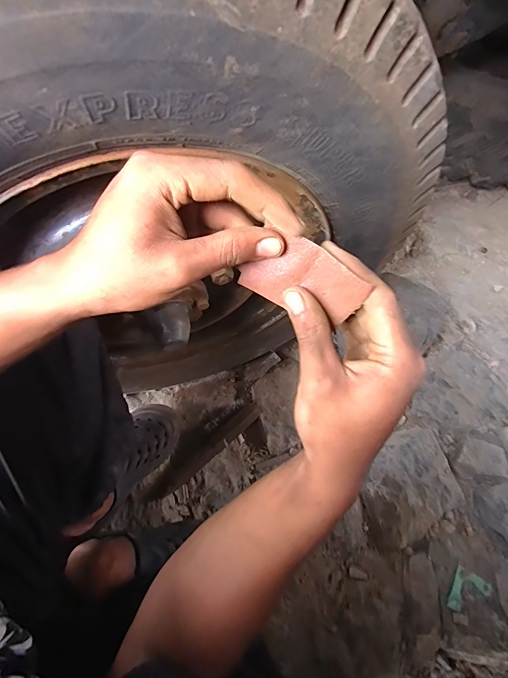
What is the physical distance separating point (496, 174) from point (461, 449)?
698 millimetres

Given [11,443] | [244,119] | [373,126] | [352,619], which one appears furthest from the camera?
[352,619]

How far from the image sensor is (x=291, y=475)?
267 mm

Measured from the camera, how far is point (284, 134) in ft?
0.934

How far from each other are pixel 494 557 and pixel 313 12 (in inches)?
32.56

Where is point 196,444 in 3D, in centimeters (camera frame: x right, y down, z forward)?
(-11.0, 20.1, 70.6)

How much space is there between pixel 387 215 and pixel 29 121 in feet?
1.173

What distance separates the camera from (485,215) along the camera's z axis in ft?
3.299

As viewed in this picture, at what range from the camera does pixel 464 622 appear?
60.9cm

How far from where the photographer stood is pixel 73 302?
0.210 m

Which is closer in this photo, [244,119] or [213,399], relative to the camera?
[244,119]

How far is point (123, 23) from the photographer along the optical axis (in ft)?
0.629

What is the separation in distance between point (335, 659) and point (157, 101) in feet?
2.568

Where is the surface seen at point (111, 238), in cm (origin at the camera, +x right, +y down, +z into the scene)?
(-7.6, -5.4, 19.7)

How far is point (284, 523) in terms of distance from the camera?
0.259m

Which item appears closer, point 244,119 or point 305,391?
point 305,391

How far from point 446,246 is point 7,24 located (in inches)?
39.54

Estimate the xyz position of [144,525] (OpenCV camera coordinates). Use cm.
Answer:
(-19.4, 33.2, 65.5)

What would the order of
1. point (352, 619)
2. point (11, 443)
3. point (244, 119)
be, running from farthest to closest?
point (352, 619) → point (11, 443) → point (244, 119)

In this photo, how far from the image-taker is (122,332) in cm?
56.6

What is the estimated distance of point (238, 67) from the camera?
0.226 meters

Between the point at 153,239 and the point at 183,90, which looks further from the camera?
the point at 183,90

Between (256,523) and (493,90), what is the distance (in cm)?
104.5
